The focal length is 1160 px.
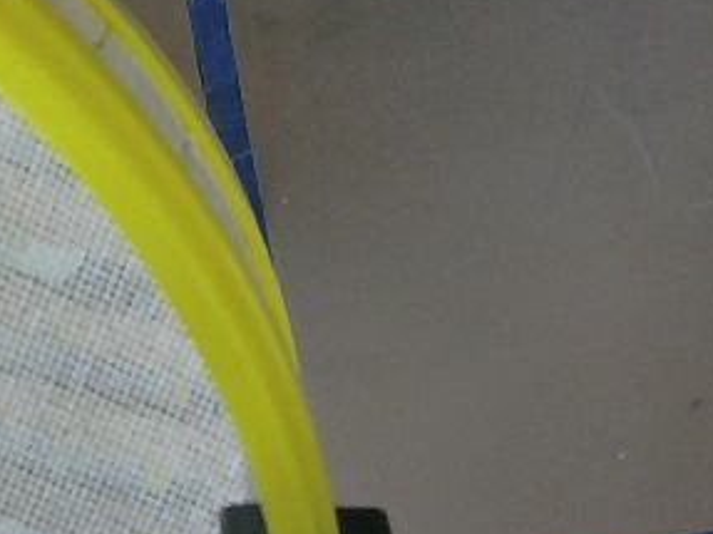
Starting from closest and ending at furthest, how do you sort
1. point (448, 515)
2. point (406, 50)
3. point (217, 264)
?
point (217, 264) < point (406, 50) < point (448, 515)

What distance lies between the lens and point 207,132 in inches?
6.04

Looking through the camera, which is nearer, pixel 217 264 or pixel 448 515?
pixel 217 264

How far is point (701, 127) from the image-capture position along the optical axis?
33.4cm

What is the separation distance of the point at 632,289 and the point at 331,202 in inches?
3.65

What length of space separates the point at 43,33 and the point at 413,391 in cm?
25.2

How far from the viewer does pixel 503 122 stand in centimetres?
32.7

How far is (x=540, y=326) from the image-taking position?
13.88 inches

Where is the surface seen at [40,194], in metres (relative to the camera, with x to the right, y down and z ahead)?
(-0.041, -0.009, 0.148)

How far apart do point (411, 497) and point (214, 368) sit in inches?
9.83

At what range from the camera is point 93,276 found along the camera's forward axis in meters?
0.152

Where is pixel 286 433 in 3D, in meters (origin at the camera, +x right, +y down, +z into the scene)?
(-0.008, 0.019, 0.134)

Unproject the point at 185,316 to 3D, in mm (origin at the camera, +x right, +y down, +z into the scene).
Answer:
(-19, 6, 127)

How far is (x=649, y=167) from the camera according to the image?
337 millimetres

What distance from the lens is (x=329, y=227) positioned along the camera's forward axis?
33.2 cm

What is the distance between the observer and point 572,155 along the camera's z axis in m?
0.333

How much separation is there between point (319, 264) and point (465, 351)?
52mm

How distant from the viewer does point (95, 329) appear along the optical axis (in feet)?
0.510

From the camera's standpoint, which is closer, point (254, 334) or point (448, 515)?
point (254, 334)

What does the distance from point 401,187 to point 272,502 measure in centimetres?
20.2

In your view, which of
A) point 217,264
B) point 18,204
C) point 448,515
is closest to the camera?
point 217,264

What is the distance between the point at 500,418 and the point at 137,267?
0.228 m

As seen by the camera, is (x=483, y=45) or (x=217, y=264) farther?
(x=483, y=45)
